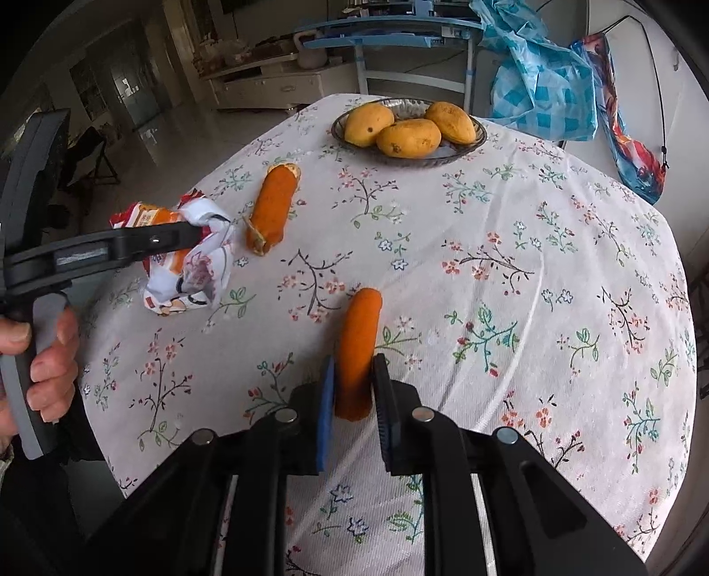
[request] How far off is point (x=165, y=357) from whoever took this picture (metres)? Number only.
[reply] 0.134
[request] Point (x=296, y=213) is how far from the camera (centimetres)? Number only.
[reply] 18.8
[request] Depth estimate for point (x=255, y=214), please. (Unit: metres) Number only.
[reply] 0.171
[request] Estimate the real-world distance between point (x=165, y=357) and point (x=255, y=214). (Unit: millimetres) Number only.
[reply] 111
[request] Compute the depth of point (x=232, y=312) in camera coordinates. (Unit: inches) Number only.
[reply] 5.8
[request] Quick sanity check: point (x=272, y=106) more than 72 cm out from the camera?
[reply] yes
